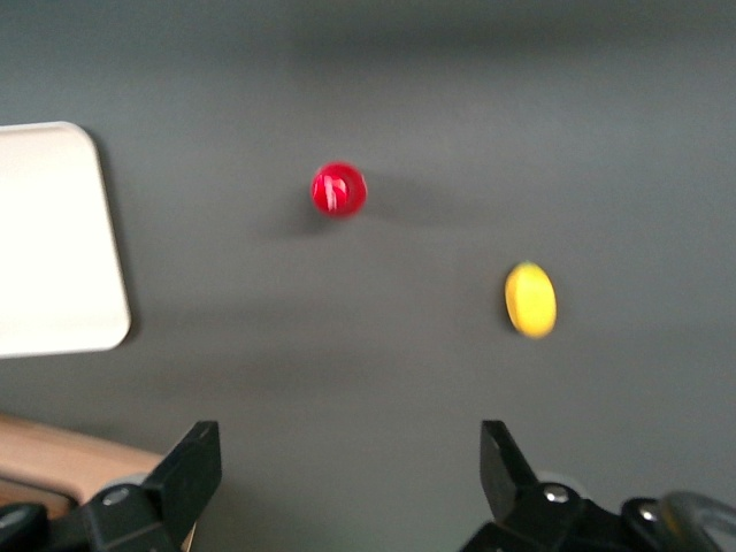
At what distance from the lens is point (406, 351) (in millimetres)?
535

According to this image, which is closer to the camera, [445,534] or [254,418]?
[254,418]

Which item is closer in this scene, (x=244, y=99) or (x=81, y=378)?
(x=244, y=99)

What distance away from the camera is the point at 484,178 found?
0.497 metres

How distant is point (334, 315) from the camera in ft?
1.722

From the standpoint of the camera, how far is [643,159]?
0.495m

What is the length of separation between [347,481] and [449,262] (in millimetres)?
310

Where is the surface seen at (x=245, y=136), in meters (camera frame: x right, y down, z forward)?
(-0.140, -0.154, 0.485)

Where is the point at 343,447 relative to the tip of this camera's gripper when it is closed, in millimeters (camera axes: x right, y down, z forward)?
(-28, 163, 404)

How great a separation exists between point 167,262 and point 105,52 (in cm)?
23.2

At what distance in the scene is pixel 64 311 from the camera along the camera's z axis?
0.519 m

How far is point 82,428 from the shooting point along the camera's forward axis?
0.549 metres

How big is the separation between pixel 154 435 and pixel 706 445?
2.312 feet

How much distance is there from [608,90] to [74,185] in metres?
0.602

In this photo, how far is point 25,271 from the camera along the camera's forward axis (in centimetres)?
50.9

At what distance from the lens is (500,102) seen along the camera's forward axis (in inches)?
18.95

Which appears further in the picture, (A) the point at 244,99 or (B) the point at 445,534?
(B) the point at 445,534

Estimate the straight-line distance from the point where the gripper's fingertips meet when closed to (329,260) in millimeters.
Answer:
367

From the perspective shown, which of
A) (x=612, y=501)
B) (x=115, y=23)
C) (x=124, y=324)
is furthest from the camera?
(x=612, y=501)

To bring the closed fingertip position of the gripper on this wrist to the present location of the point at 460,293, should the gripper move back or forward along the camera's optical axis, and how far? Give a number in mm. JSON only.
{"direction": "forward", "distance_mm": 367}

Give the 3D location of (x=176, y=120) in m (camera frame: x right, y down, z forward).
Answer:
(-0.215, -0.171, 0.481)

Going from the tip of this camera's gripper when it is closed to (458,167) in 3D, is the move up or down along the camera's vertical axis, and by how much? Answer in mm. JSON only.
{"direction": "up", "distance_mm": 175}

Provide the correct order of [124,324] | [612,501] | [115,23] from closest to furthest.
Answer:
1. [115,23]
2. [124,324]
3. [612,501]

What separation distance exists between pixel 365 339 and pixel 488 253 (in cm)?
17.7

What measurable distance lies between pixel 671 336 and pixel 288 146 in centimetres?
50.8

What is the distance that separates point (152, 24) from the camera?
0.462 m

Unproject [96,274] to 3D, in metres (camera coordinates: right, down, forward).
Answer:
(-0.322, -0.003, 0.511)
